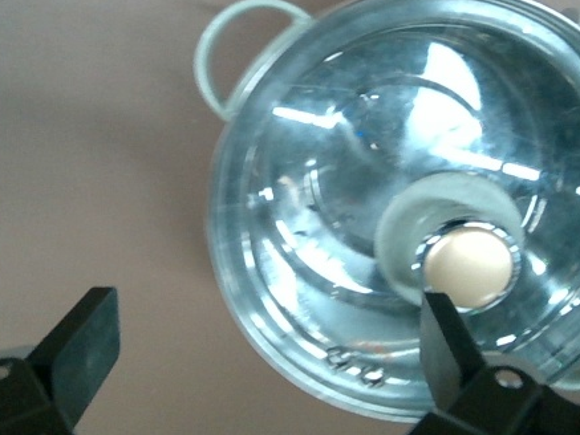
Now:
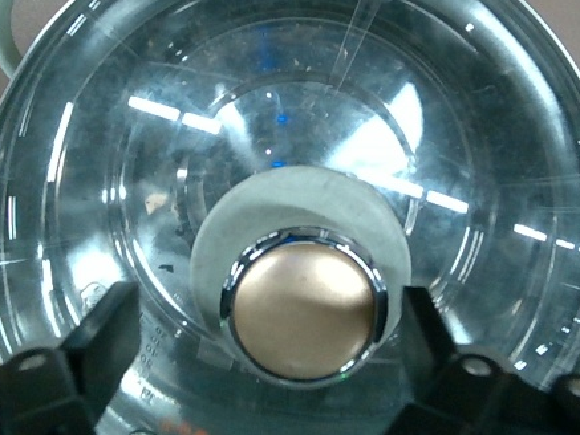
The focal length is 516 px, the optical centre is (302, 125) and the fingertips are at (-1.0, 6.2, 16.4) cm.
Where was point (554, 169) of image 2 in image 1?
out of view
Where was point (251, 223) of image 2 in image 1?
[423, 215]
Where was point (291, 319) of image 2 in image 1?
[463, 275]
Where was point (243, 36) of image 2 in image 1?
[354, 57]
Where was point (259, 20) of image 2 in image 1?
[367, 45]
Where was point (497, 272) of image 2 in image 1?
[562, 225]
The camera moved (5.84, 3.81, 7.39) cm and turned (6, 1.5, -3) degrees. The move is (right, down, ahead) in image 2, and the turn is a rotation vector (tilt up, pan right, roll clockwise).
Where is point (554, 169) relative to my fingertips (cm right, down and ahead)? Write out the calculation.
In image 1: out of view, so can't triangulate
Depth by eye: about 19.7 cm
Right of the camera = (x - centre x) * depth / focal length = (554 - 302) * 19.7 / 516 = 9.6 cm
Down from the camera = (y - centre y) * depth / focal length = (169 - 125) * 19.7 / 516 = 1.7 cm
From the fingertips = (right, down, depth) - fingertips = (9.6, 1.7, 19.7) - (-1.0, 6.2, 16.4) = (10.6, -4.5, 3.3) cm
Between the fingers? no
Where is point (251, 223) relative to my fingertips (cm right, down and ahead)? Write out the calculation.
In image 1: (423, 215)
Lens distortion: small
Without the rotation = (423, 215) rotated by (-6, -1.5, 3) degrees = (405, 277)
Disparity in x = 405 - 251 = 154 px
Pixels from centre = 405 - 302 = 103 px
Depth = (focal length * move right - pixels from centre * move ahead) / disparity = (516 * 5.84 - 103 * 7.39) / 154 = (3013.44 - 761.17) / 154 = 2252.27 / 154 = 14.6 cm
Right of the camera = (x - centre x) * depth / focal length = (251 - 302) * 14.6 / 516 = -1.4 cm
Down from the camera = (y - centre y) * depth / focal length = (223 - 125) * 14.6 / 516 = 2.8 cm
From the fingertips = (right, down, depth) - fingertips = (-1.4, 2.8, 14.6) - (-1.0, 6.2, 16.4) = (-0.4, -3.4, -1.8) cm
Between the fingers? no
